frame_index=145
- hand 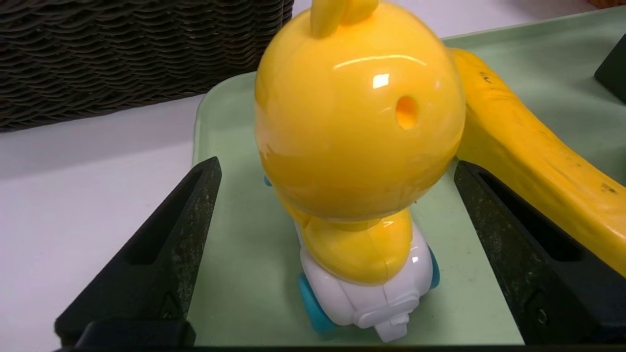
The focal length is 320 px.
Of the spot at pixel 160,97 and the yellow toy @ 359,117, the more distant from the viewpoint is the spot at pixel 160,97.
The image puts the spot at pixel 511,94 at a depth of 15.8cm.
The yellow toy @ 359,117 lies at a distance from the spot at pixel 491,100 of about 12.4cm.
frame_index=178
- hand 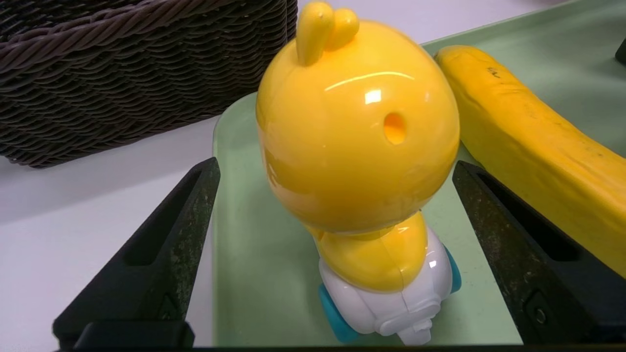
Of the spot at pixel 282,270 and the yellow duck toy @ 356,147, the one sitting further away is the spot at pixel 282,270.
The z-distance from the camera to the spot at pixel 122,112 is 22.0cm.
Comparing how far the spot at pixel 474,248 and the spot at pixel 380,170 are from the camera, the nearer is the spot at pixel 380,170.
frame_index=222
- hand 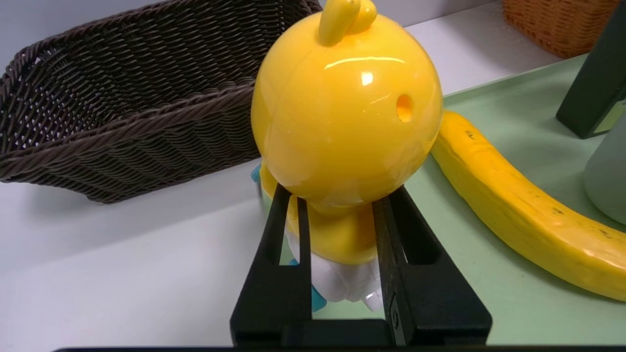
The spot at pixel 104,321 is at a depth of 23.7cm.
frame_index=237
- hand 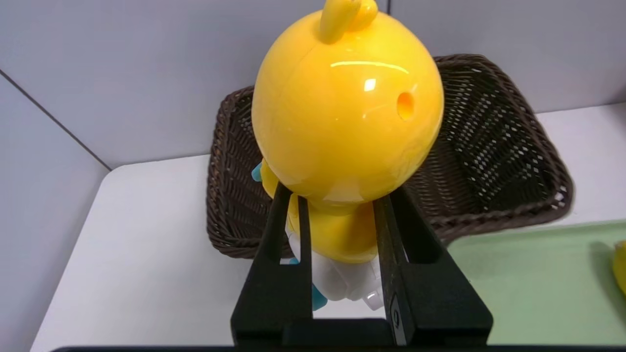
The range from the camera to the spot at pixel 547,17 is 30.6cm.
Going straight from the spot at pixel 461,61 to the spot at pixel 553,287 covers 23.6cm.
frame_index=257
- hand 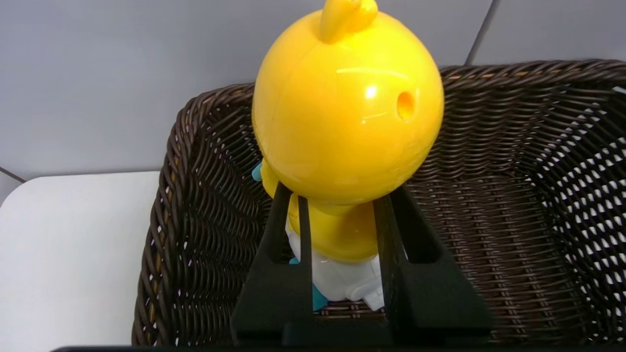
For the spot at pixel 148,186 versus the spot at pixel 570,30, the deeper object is the spot at pixel 148,186.
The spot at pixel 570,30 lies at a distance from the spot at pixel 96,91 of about 29.9cm.
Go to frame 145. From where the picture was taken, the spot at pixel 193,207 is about 9.2cm away.
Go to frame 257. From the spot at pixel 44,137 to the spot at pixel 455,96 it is 32.0cm.
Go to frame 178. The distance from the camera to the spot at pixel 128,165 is 24.0cm.
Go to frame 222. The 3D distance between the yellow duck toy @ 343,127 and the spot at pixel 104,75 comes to 37.6cm.
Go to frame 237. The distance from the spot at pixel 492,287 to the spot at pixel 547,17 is 26.8cm.
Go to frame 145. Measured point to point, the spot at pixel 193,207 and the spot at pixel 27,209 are 17.4cm apart.
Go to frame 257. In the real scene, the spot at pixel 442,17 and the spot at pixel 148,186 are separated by 28.2cm, point to point.
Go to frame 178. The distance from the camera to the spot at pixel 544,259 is 7.3cm.
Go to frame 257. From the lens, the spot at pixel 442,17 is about 16.9cm away.
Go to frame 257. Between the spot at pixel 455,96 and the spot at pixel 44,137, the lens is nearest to the spot at pixel 455,96.
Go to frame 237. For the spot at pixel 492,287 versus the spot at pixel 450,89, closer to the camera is the spot at pixel 492,287.
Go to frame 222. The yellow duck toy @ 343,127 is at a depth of 8.9cm.
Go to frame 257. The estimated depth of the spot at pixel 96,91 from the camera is 21.5cm.
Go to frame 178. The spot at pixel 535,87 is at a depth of 19.8cm.
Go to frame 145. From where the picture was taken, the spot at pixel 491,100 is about 15.4cm away.
